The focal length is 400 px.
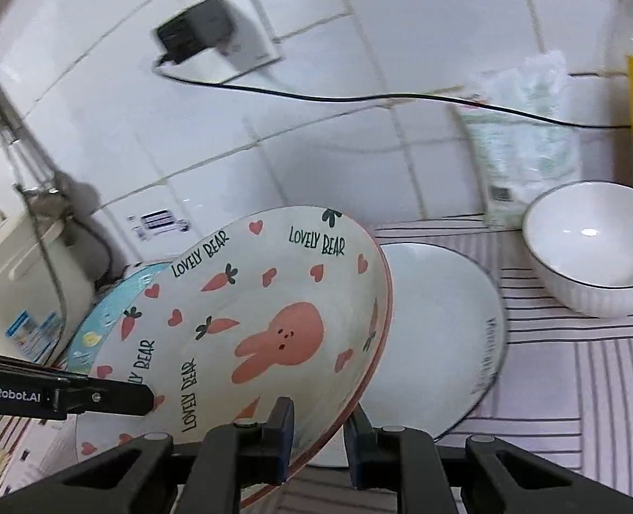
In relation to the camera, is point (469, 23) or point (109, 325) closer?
point (469, 23)

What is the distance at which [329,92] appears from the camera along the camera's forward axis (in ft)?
1.226

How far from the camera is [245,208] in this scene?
19.74 inches

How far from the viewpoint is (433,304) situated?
0.293 meters

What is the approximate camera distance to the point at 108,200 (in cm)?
56.4

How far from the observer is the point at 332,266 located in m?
0.201

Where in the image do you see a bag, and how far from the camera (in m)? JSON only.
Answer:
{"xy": [523, 142], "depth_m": 0.294}

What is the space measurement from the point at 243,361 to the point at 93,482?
13.0 cm

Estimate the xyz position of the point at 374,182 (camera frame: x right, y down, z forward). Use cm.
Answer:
(6.1, -8.0, 42.5)

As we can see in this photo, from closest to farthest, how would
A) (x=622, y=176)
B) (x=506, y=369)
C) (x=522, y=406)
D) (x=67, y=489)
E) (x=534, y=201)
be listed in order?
(x=67, y=489), (x=522, y=406), (x=506, y=369), (x=534, y=201), (x=622, y=176)

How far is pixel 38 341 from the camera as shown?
1.592 feet

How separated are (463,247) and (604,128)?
187 millimetres

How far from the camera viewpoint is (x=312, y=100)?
380mm

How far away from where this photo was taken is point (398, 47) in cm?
32.5

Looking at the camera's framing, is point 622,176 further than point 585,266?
Yes

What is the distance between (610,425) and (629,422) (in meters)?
0.013

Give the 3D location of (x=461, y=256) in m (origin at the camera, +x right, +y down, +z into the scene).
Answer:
(0.110, -0.003, 0.297)

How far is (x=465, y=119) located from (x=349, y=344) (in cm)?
24.4
